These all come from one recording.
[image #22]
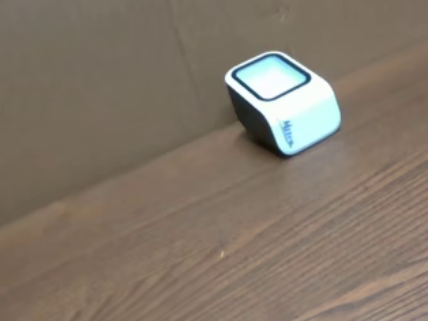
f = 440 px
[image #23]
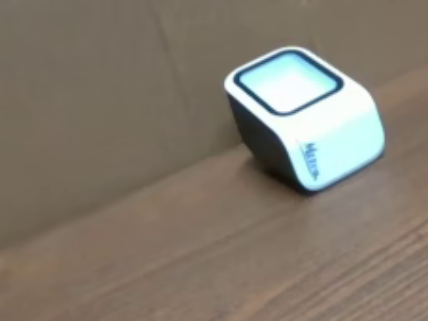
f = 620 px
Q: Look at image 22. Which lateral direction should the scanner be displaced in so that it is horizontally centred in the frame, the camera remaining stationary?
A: Left
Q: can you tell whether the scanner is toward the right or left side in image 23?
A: Right
